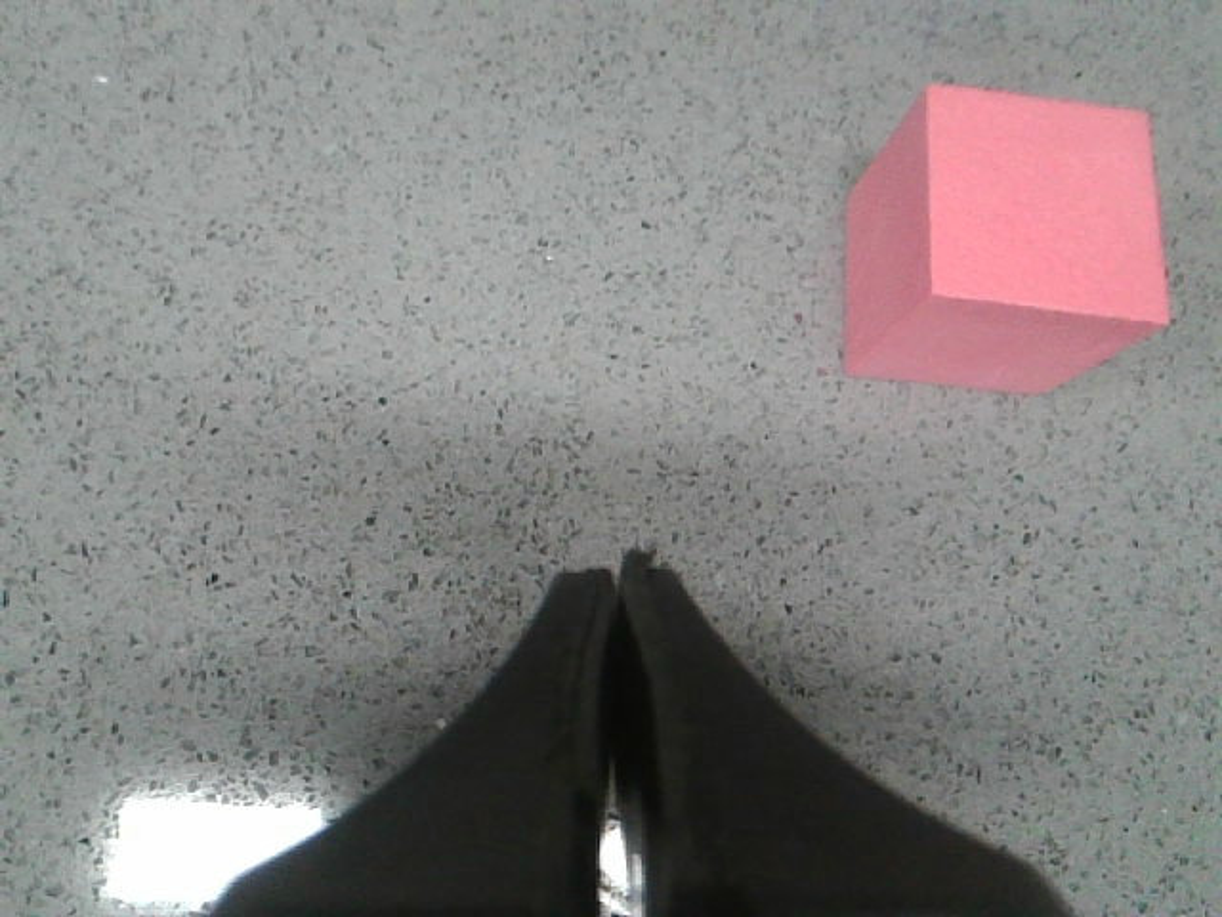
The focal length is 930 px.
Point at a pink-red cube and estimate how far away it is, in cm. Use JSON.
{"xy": [1007, 268], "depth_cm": 22.4}
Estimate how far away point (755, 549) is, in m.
0.255
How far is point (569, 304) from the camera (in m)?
0.269
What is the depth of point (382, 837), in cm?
6.4
